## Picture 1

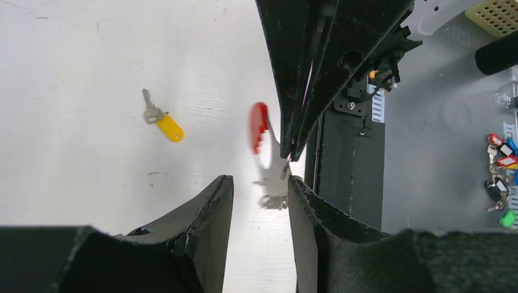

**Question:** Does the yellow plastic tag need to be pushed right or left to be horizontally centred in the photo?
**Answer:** Right.

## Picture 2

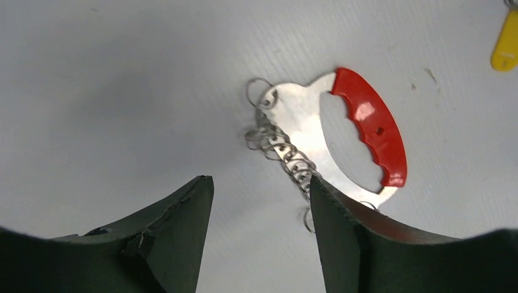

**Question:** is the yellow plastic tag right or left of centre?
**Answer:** Right.

